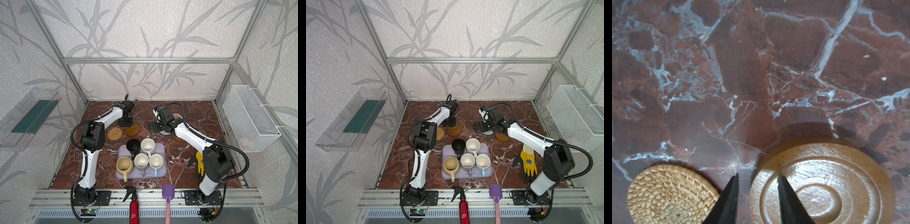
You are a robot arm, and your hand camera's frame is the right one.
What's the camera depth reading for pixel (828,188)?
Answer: 10 cm from the camera.
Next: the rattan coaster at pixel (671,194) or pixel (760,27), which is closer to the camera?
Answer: pixel (760,27)
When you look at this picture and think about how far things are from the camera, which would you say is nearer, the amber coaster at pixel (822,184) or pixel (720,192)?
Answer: Closer: the amber coaster at pixel (822,184)
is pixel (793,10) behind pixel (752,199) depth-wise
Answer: Nope.
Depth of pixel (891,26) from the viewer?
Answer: 8 cm or so.
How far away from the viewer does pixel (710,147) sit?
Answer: Somewhere near 11 cm.
